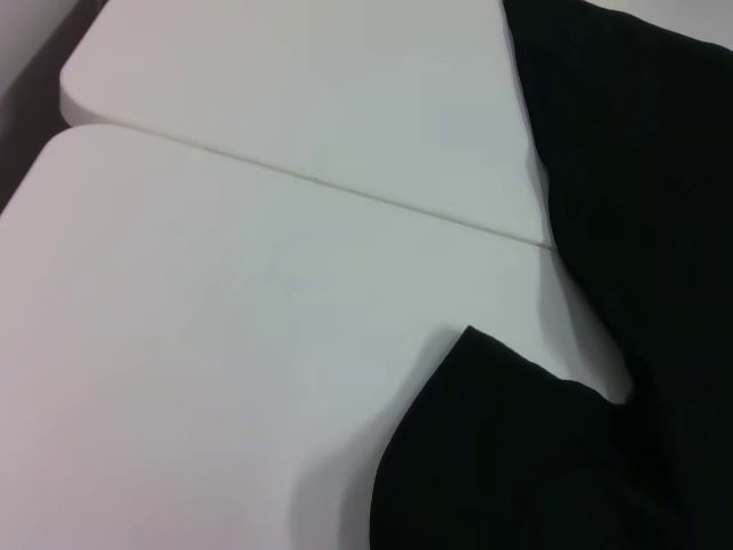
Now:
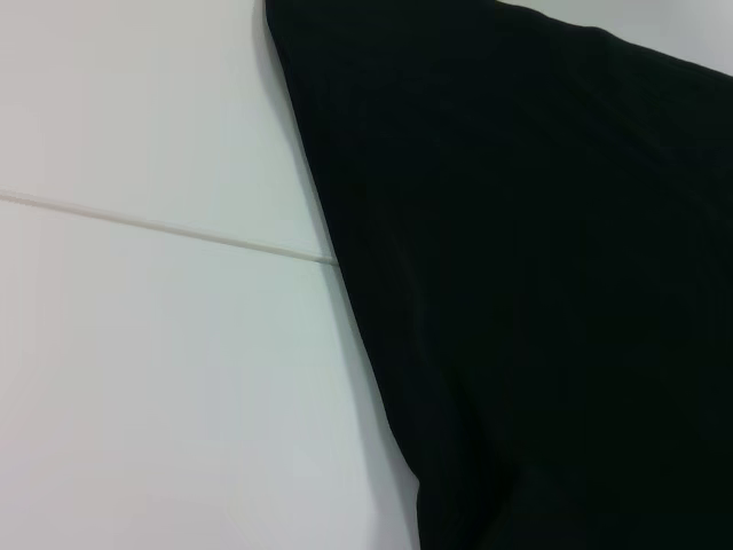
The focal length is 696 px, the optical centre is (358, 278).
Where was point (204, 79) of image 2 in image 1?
[486, 109]
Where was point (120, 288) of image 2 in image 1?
[468, 272]
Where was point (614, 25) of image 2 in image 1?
out of view
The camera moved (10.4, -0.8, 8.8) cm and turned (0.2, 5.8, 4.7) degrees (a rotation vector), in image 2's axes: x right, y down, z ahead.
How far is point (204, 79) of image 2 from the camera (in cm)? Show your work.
In image 1: (486, 109)
Lens distortion: small
With the camera's turn undone = (486, 109) rotated by (-0.2, -5.8, -4.7) degrees = (400, 107)
Disparity in x = 400 − 204 = 196 px
Pixels from centre = 400 − 358 = 42 px
Depth = (focal length × move right − pixels from centre × move ahead) / disparity = (696 × 10.4 − 42 × 8.8) / 196 = (7238.4 − 369.6) / 196 = 6868.8 / 196 = 35.0 cm
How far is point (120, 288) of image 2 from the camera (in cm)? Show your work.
In image 1: (468, 272)
Lens distortion: small
With the camera's turn undone = (468, 272) rotated by (-0.2, -5.8, -4.7) degrees = (396, 268)
Disparity in x = 396 − 120 = 276 px
Pixels from centre = 396 − 358 = 38 px
Depth = (focal length × move right − pixels from centre × move ahead) / disparity = (696 × 10.4 − 38 × 8.8) / 276 = (7238.4 − 334.4) / 276 = 6904 / 276 = 25.0 cm
